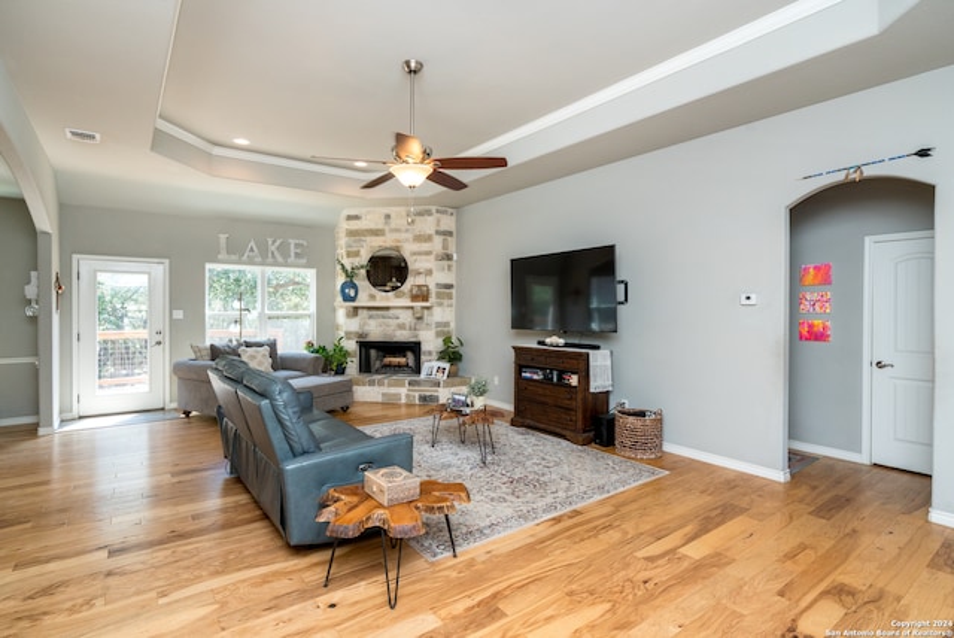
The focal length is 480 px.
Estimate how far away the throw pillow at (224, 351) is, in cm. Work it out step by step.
Endpoints: (210, 352), (238, 351)
Physical size ≈ 36.3 cm
Apparent size = sqrt((238 - 210)^2 + (352 - 351)^2) = 28 px
Distance from the camera = focal length * physical size / apparent size = 480 * 36.3 / 28 = 622.3 cm
